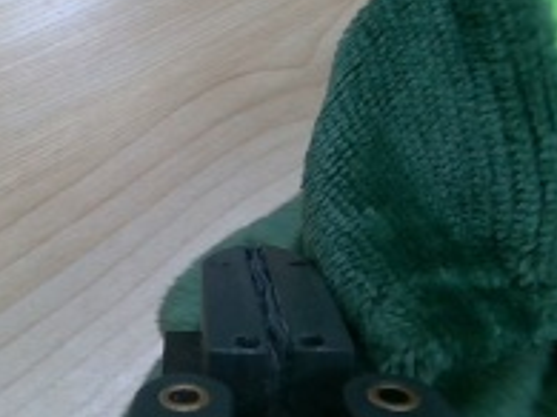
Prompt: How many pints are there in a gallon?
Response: Eight pints

Prompt: What depth would a depth sensor at the camera report for the spot at pixel <532, 169>?
Response: 0.088 m

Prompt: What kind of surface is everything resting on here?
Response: It's a light surface with a wood grain pattern.

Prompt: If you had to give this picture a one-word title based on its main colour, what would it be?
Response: Green

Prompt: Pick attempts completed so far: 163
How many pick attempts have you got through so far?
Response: I've completed 163 pick attempts so far.

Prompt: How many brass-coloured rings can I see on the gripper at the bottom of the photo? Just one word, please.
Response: Two

